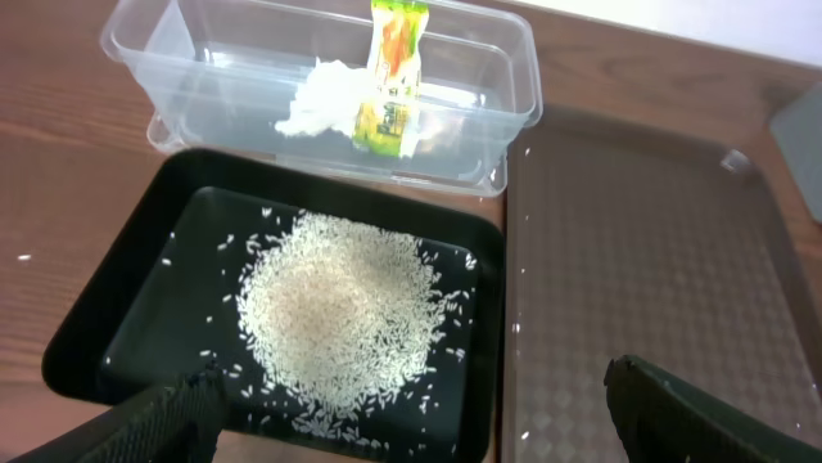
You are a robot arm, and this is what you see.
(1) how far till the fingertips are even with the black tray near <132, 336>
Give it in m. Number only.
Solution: 0.158
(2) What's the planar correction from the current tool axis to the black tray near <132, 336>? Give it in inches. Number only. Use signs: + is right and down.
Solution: (-7.8, 4.8)
